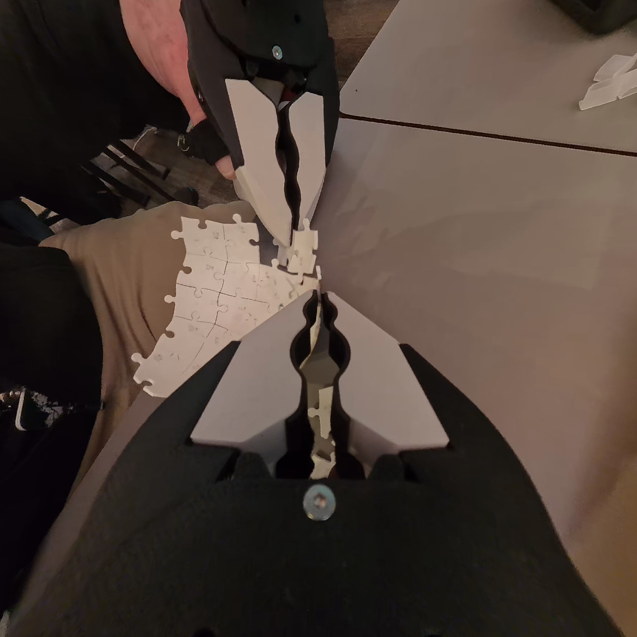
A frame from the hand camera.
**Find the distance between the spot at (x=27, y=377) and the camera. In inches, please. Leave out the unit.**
8.9

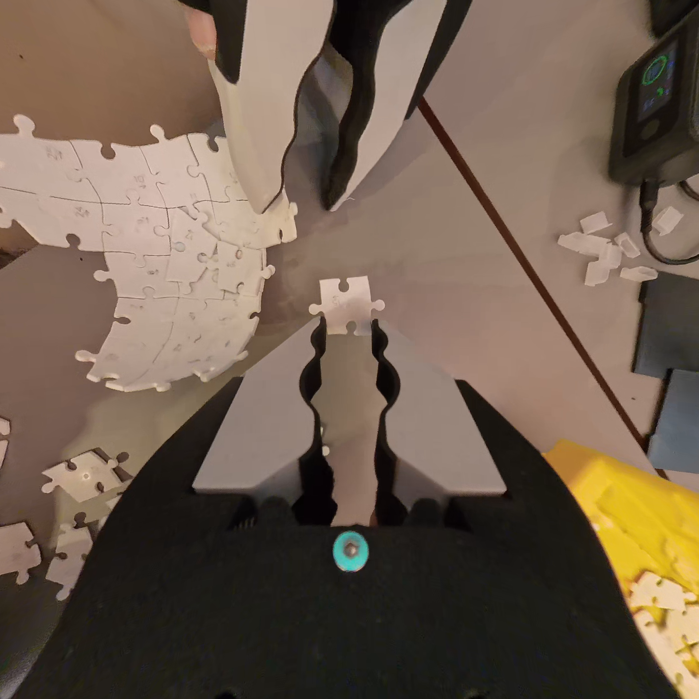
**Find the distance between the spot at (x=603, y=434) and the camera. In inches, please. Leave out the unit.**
7.8

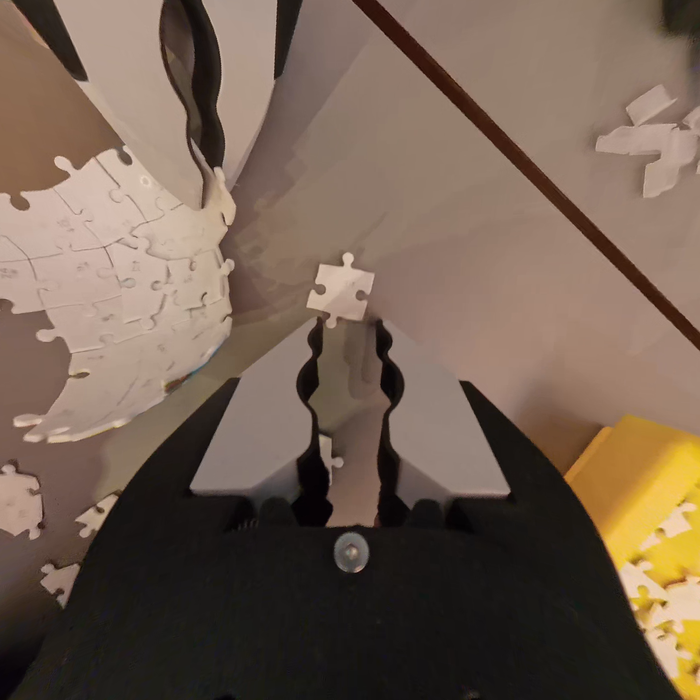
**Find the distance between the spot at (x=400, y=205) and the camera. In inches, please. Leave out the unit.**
5.8

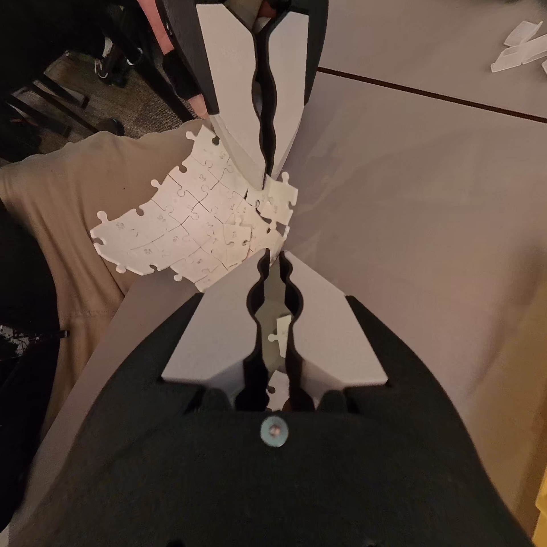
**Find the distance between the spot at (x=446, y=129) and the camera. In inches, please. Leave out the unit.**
6.3

